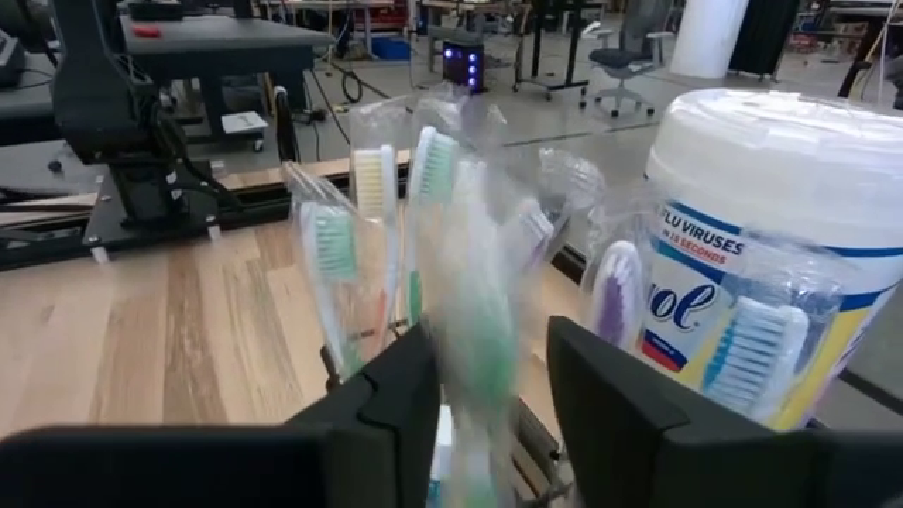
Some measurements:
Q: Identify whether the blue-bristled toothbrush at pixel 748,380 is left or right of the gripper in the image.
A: right
